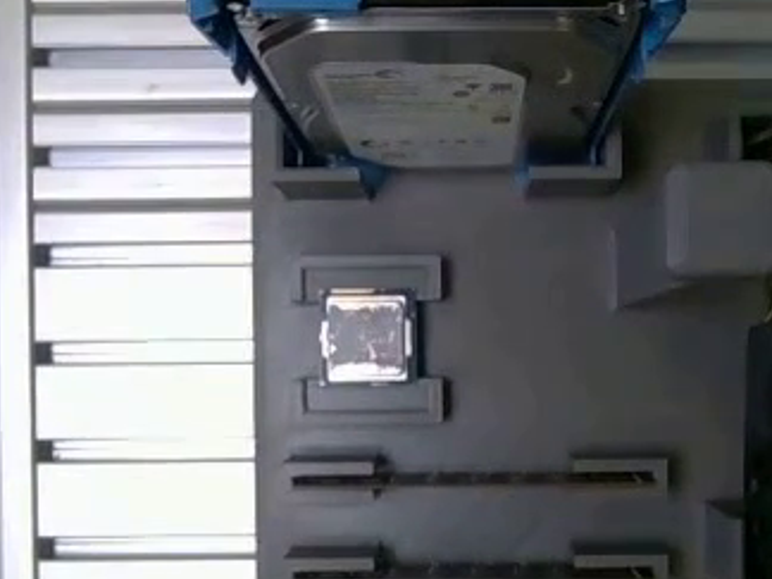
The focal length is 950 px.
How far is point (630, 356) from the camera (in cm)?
36.9
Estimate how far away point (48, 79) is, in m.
0.37
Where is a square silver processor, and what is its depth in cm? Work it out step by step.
Position in the image: (368, 327)
Endpoints: (320, 338), (411, 338)
Size in pixels = 411 - 320 = 91 px
Physical size ~ 3.4 cm
Depth = focal length * physical size / size in pixels = 950 * 3.4 / 91 = 35.5 cm
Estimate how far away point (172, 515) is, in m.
0.38
